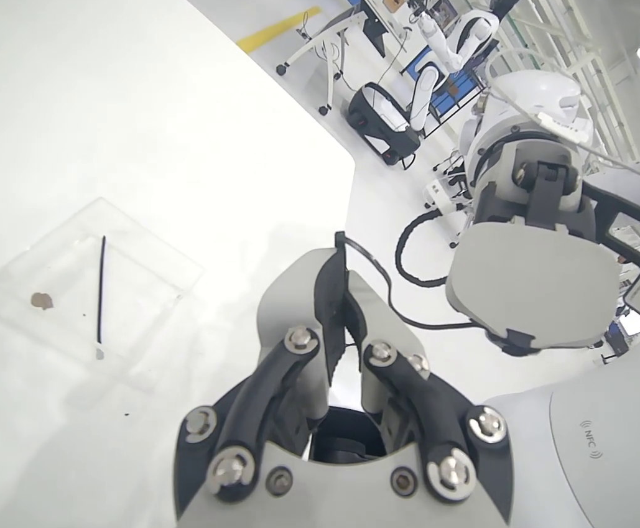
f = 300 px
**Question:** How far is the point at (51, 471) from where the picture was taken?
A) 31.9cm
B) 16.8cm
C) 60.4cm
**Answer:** B

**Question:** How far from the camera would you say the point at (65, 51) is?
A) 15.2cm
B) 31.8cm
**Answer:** B

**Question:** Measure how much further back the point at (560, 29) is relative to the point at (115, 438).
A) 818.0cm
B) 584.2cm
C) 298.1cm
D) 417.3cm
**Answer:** D

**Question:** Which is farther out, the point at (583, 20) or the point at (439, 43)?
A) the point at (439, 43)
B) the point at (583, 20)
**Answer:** B

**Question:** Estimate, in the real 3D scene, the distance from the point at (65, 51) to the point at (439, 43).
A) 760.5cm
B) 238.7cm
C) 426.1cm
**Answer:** B

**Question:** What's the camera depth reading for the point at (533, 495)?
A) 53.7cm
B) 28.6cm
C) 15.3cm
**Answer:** B

